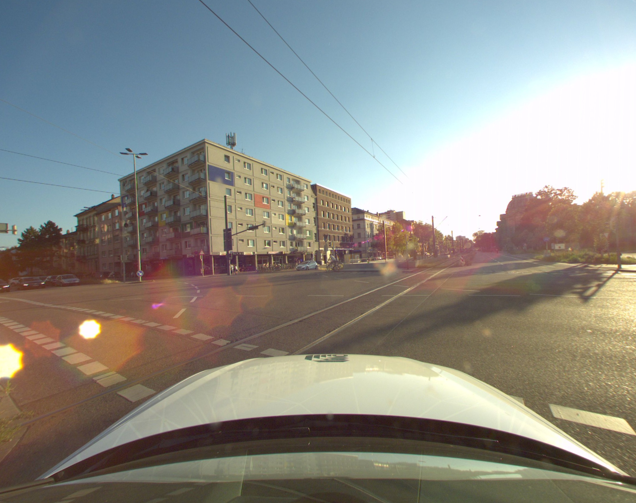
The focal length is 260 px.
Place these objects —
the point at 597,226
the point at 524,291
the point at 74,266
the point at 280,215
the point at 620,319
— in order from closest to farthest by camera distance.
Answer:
the point at 620,319
the point at 524,291
the point at 597,226
the point at 280,215
the point at 74,266

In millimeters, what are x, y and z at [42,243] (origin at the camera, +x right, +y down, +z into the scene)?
(-71648, -2036, 69875)

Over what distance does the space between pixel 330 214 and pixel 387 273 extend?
54.3 m

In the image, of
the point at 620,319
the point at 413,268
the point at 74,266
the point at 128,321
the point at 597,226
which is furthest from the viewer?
the point at 74,266

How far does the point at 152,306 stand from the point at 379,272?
53.6 feet

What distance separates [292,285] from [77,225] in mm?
86180

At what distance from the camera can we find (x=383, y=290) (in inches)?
431

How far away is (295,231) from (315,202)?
11.7m

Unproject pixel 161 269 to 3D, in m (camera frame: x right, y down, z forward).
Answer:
(-28.93, 3.32, 49.24)

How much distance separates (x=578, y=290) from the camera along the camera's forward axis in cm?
861

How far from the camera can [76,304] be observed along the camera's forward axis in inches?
443

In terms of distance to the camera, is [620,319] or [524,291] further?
[524,291]

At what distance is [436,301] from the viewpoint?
794cm

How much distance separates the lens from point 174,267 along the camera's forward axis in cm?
4770

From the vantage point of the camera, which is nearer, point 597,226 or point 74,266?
point 597,226

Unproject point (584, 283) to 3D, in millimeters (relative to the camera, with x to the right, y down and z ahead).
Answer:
(10629, 1248, 10275)

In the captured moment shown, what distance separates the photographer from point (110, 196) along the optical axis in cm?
7227

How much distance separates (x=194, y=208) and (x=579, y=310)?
153 ft

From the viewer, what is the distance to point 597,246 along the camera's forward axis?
28060 mm

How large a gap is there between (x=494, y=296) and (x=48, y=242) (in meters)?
96.6

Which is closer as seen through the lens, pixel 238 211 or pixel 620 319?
pixel 620 319

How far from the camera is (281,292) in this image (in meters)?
11.8

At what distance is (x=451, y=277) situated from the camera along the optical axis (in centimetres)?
1466
